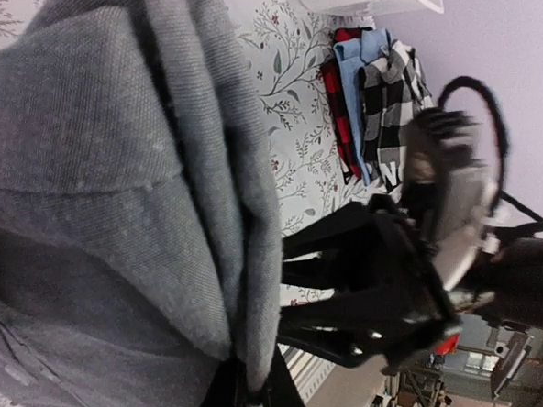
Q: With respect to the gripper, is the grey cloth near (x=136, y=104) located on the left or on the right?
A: left
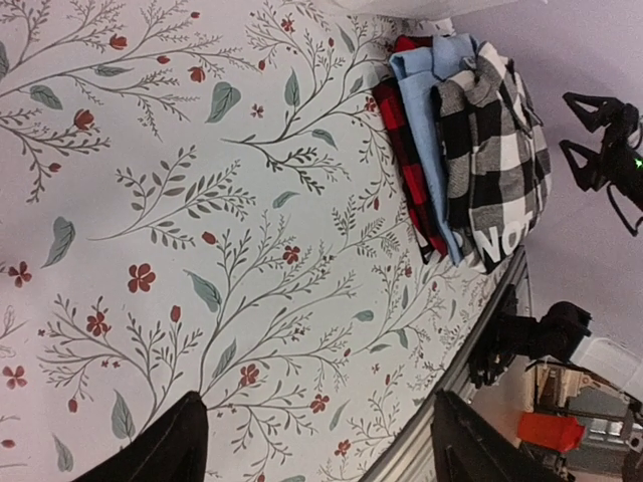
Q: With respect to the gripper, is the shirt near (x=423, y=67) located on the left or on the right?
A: right
